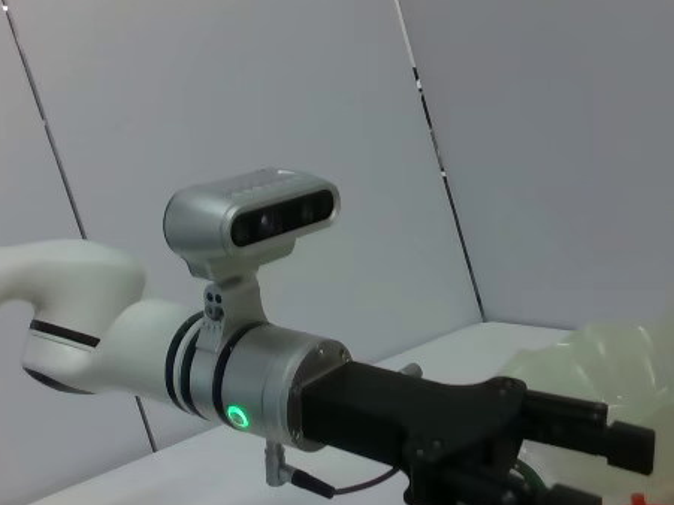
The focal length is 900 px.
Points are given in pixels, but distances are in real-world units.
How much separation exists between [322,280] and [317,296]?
1.9 cm

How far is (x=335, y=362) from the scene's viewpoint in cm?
45.5

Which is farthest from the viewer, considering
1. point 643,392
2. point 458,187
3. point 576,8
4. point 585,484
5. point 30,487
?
point 458,187

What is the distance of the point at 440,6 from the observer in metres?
0.948

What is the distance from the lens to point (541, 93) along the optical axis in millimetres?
841

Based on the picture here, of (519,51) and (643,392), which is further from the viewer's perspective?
(519,51)

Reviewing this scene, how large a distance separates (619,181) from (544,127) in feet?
0.333

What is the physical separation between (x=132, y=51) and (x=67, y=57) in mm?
63

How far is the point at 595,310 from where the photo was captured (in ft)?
2.847

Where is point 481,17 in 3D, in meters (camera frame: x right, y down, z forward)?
(0.141, -0.229, 0.889)

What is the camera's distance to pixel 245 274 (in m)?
0.469

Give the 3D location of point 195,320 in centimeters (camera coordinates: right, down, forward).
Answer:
(-7.9, 3.8, 49.9)

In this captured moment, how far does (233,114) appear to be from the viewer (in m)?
0.946

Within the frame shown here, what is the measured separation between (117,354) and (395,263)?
0.540 meters

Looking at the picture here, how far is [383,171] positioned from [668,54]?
1.245 feet

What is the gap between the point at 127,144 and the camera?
35.68 inches

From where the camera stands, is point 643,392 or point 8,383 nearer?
point 643,392

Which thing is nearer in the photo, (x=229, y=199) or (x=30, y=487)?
(x=229, y=199)

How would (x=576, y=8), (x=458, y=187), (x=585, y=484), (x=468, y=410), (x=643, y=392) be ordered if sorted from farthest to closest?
(x=458, y=187) > (x=576, y=8) > (x=643, y=392) > (x=585, y=484) > (x=468, y=410)

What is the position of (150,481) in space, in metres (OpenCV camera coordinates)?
(-0.169, 0.208, 0.816)

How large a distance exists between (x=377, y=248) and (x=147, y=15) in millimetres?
347

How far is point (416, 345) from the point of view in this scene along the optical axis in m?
1.031

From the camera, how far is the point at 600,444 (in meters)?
0.401
